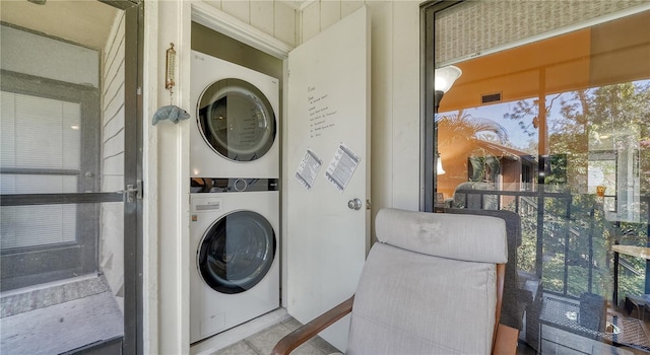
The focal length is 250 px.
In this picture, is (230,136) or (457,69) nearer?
(457,69)

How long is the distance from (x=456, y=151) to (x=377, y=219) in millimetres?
548

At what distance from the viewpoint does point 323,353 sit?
1575 mm

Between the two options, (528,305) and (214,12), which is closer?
(528,305)

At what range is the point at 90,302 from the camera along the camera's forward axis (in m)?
1.29

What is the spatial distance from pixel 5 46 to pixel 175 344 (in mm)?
1651

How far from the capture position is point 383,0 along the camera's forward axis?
59.6 inches

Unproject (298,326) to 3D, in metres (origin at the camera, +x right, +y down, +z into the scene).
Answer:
(-0.20, 1.09, 1.87)

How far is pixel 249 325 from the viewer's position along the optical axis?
6.09ft

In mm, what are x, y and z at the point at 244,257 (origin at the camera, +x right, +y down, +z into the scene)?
(-597, 590, 1877)

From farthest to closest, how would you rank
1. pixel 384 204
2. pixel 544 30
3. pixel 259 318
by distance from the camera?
pixel 259 318, pixel 384 204, pixel 544 30

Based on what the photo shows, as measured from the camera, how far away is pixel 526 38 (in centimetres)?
113

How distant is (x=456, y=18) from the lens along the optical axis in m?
1.31

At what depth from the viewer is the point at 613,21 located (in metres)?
0.95

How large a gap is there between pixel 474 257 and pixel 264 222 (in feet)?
4.67

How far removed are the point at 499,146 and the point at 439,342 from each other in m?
0.89

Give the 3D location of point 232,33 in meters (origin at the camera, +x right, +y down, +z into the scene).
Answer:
(-0.64, -0.98, 1.74)

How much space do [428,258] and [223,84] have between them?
1.63 meters

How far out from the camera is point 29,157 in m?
1.13

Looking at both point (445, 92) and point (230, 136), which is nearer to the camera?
point (445, 92)

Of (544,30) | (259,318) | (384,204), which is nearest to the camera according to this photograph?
(544,30)

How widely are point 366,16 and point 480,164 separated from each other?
39.2 inches

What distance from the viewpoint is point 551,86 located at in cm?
106
